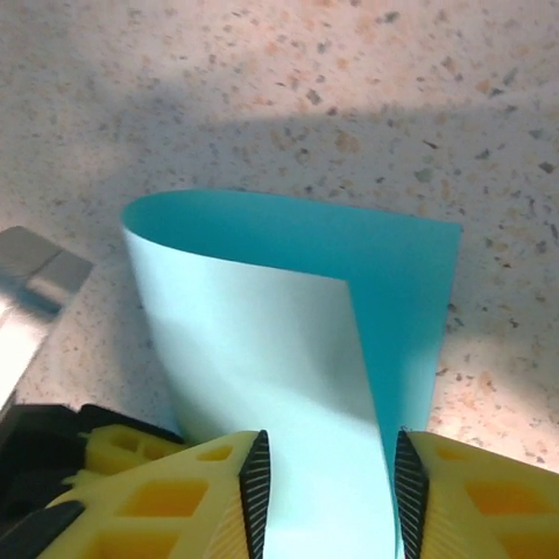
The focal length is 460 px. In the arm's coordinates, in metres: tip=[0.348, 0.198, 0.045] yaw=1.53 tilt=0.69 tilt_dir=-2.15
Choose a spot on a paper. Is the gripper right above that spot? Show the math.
Paper: at (296, 311)
Going straight down, the gripper lands at: (408, 399)
Error right in the image ≈ -0.031 m
Error up in the image ≈ 0.022 m
Image right, in the arm's axes = (cos(yaw), sin(yaw)) = (cos(1.53), sin(1.53)) = (0.041, 0.999)
Image up, in the arm's axes = (-sin(yaw), cos(yaw)) = (-0.999, 0.041)
Move = error right × image right + error up × image up = -0.031 × (0.041, 0.999) + 0.022 × (-0.999, 0.041) = (-0.023, -0.030) m
Target = tip + move = (0.348, 0.198) + (-0.023, -0.030) = (0.325, 0.168) m
Length of the move = √((-0.023)² + (-0.030)²) = 0.038 m
Lined up (within 0.02 m)? 0.038 ≥ 0.02, so no
